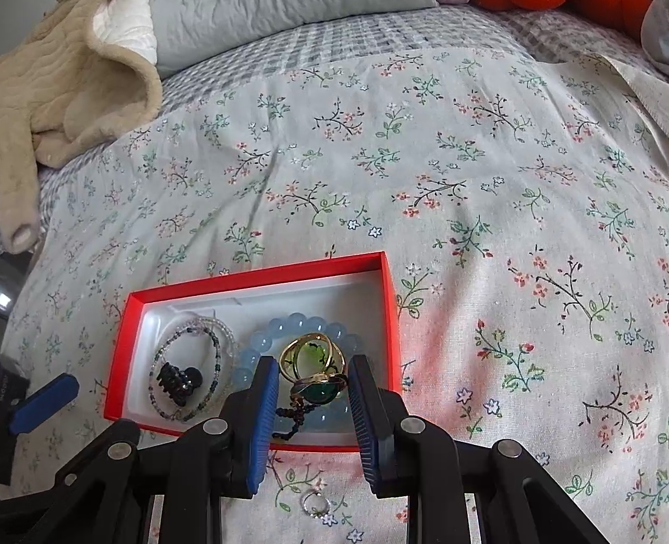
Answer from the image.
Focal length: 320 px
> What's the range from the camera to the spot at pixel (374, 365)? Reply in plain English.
The spot at pixel (374, 365) sits 0.143 meters from the camera.
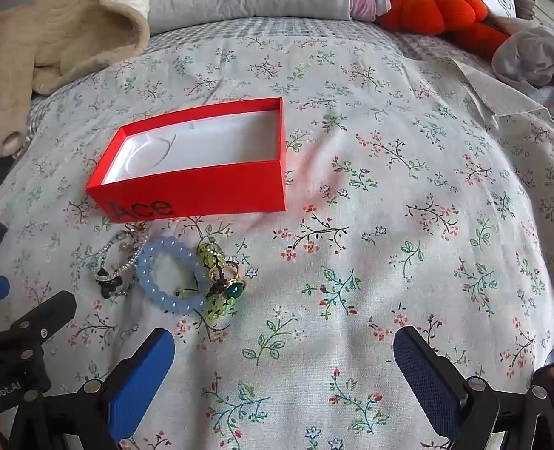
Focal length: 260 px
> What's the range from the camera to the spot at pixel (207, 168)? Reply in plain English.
The spot at pixel (207, 168) sits 0.179 meters from the camera.
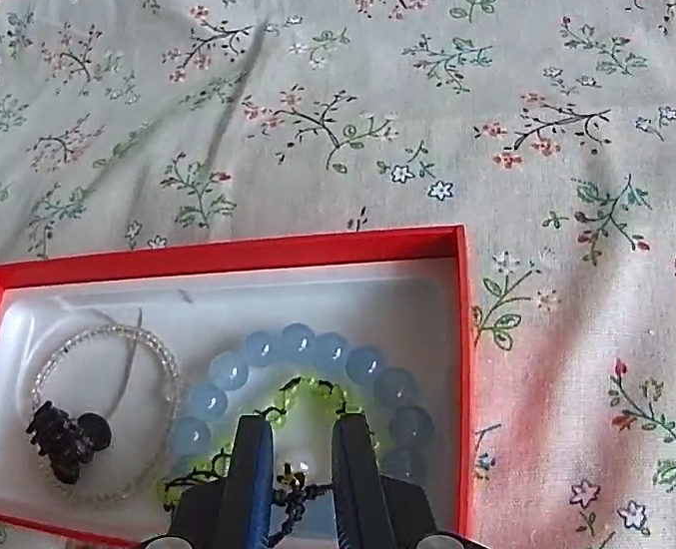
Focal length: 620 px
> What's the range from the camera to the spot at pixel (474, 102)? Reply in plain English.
The spot at pixel (474, 102) sits 0.268 meters from the camera.
